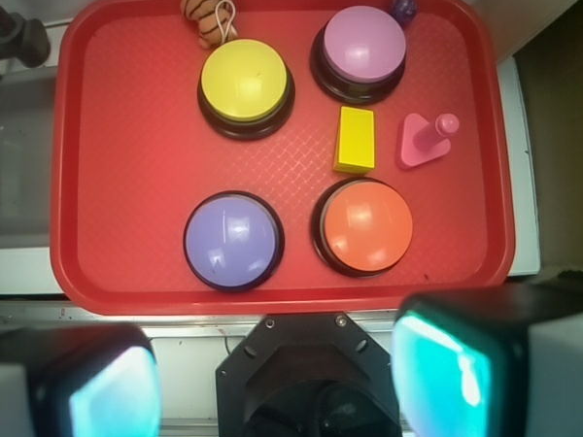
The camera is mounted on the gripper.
distance from the spot at (x=129, y=205) to the spot at (x=498, y=106) (mm) = 346
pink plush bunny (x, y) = Not in this picture.
measured depth of the red tray at (x=129, y=136) (mm) = 285
sensor-to-pink button distance (mm) = 269
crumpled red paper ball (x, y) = Not in frame.
